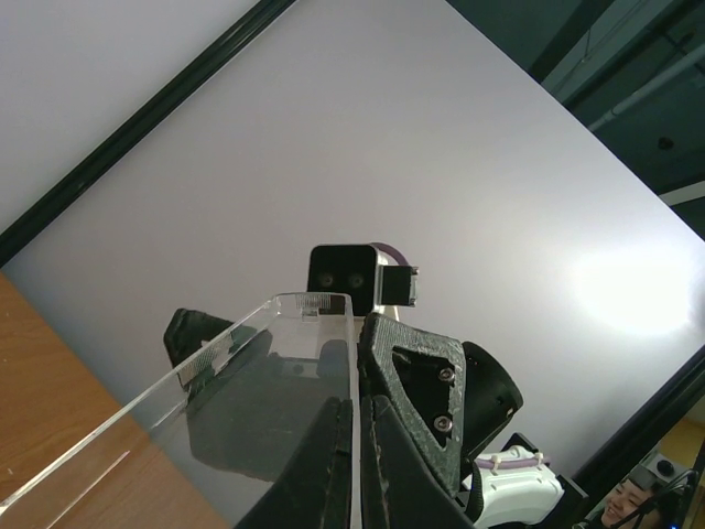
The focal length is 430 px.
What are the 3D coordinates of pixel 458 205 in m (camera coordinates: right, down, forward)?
(0.205, -0.112, 0.806)

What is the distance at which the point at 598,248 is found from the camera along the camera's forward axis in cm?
79.7

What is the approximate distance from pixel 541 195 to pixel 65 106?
822 millimetres

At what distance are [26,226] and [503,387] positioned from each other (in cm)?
85.8

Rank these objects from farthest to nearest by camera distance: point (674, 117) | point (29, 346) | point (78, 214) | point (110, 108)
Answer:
point (674, 117)
point (78, 214)
point (110, 108)
point (29, 346)

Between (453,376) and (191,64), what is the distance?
82.5 centimetres

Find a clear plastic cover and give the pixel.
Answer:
(220,408)

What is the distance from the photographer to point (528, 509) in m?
0.410

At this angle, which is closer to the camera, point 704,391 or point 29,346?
point 29,346

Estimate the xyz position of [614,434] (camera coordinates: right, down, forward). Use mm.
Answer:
(476, 304, 766)

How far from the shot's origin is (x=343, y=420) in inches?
3.23

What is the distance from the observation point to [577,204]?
80.5cm

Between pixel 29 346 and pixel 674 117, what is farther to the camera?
pixel 674 117

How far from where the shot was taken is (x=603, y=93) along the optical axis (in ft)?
8.208

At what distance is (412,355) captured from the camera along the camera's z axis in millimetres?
167

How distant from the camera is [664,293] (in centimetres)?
78.8

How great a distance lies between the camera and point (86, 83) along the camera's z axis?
659 millimetres

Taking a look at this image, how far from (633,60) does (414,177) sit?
217.8 centimetres
